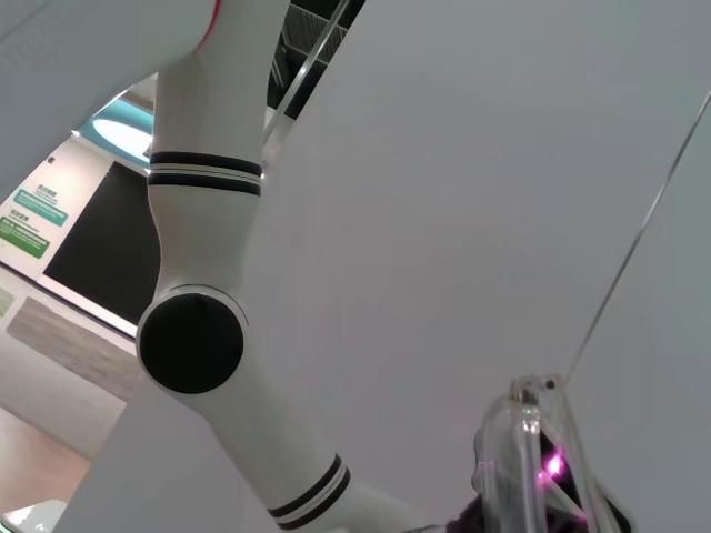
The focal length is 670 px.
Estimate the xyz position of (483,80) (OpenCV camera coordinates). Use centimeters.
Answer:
(14.1, -21.9, 78.8)

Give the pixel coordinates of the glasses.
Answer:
(530,456)

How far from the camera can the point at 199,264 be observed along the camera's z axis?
1.261 feet

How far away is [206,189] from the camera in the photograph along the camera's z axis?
37.4cm

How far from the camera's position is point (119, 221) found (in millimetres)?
3614

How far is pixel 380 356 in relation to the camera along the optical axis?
0.715 meters

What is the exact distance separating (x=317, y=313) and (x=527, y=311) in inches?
8.88

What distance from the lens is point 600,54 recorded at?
79.4 centimetres

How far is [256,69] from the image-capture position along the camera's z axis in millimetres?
376

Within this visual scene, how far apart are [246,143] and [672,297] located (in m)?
0.535

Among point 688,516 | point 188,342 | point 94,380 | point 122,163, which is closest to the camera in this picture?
point 188,342

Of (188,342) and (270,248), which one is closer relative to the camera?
(188,342)

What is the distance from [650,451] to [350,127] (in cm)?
47.3

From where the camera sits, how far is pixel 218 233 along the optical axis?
0.382m

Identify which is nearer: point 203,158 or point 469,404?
point 203,158

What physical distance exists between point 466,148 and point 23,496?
73.16 inches

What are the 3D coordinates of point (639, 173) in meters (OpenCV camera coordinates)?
(0.308, -0.106, 0.757)

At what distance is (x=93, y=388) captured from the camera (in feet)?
9.897
